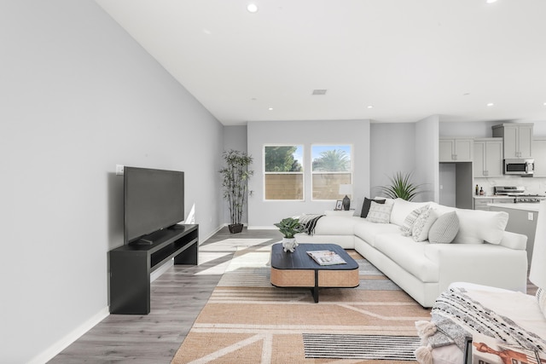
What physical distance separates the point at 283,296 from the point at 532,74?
4593mm

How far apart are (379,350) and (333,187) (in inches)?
204

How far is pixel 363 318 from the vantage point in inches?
96.1

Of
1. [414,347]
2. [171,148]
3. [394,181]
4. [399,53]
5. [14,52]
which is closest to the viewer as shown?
[14,52]

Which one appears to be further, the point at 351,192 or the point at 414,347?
the point at 351,192

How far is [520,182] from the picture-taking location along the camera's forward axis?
6914 millimetres

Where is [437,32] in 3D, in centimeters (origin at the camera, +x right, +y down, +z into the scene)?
(167, -151, 280)

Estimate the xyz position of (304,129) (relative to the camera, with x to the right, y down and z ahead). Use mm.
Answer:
(775, -1317, 6875)

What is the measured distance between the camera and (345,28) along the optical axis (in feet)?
8.93

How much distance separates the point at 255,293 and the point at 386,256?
1.71m

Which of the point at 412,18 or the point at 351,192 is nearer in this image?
the point at 412,18

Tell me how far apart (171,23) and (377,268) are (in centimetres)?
377

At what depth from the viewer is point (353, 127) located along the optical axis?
681cm

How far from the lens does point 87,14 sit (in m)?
2.28

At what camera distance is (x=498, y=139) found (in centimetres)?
670

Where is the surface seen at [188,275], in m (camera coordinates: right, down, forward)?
(-1.09, 1.20, 3.53)

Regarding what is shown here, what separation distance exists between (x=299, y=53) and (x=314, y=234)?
285 centimetres

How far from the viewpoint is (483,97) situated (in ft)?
16.4

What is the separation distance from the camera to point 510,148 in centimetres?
665

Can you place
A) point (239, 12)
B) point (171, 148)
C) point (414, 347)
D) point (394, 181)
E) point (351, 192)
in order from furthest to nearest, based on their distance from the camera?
1. point (394, 181)
2. point (351, 192)
3. point (171, 148)
4. point (239, 12)
5. point (414, 347)

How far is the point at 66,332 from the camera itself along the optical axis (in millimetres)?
2047

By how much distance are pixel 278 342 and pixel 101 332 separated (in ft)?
4.69

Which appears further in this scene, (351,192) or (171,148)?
(351,192)
